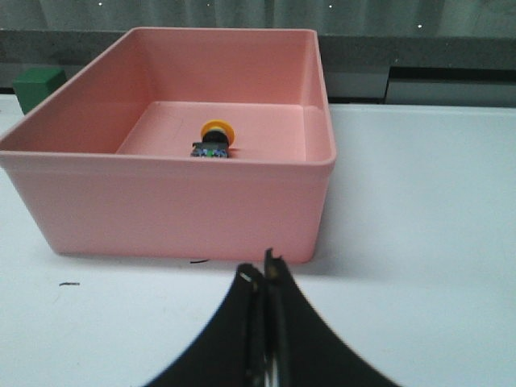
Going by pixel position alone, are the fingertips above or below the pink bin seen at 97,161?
Below.
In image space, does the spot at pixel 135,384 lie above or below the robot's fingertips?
Below.
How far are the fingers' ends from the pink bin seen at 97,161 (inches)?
Approximately 7.5 in.
